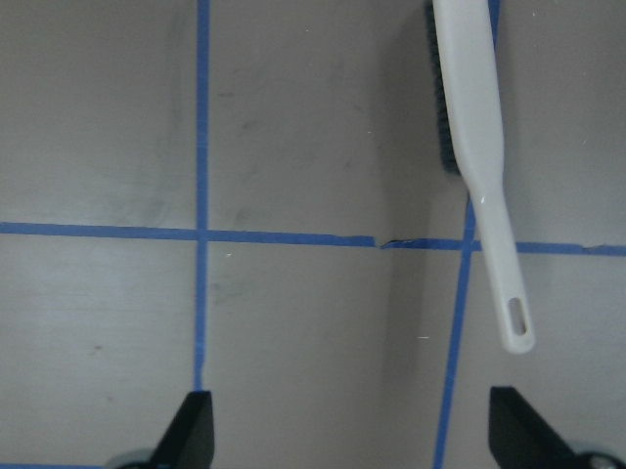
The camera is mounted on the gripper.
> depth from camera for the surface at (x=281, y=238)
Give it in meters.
Its depth is about 0.402 meters.
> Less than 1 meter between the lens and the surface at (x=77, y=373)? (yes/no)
Yes.
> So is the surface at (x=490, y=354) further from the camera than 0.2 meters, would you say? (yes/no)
Yes.
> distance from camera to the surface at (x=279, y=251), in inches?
I'd say 15.9 inches.
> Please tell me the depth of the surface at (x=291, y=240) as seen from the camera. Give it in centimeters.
Roughly 40.3 centimeters.
